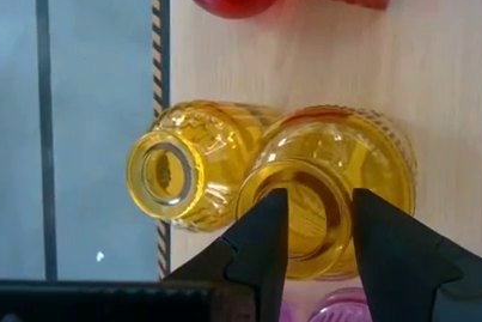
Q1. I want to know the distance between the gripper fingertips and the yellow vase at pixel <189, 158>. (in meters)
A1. 0.068

